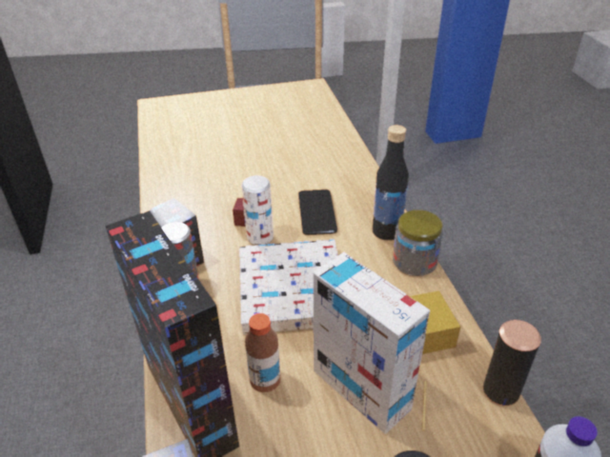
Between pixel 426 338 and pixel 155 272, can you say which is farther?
pixel 426 338

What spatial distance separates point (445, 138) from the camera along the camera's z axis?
2.967m

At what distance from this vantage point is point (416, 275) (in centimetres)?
103.4

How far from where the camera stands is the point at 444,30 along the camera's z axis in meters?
2.669

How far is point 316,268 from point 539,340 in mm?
401

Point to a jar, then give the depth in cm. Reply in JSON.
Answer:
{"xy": [417, 243], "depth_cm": 99.0}

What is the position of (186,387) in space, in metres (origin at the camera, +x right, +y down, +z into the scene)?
(-0.136, 0.182, 0.651)

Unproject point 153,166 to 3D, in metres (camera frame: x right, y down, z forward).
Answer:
(-0.357, -0.147, 1.342)

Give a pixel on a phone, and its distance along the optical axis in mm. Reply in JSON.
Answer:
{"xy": [316, 212], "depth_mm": 1180}

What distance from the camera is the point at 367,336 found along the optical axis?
0.716 m

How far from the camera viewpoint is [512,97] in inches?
132.94

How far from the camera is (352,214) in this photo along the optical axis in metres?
1.187

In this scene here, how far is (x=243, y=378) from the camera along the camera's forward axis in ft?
2.863

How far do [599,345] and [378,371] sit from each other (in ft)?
5.000

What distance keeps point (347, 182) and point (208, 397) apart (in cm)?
70.3

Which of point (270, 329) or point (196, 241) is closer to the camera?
point (270, 329)

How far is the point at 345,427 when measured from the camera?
0.805 metres

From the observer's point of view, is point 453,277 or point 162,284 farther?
point 453,277

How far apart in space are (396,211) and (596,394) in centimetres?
116.6
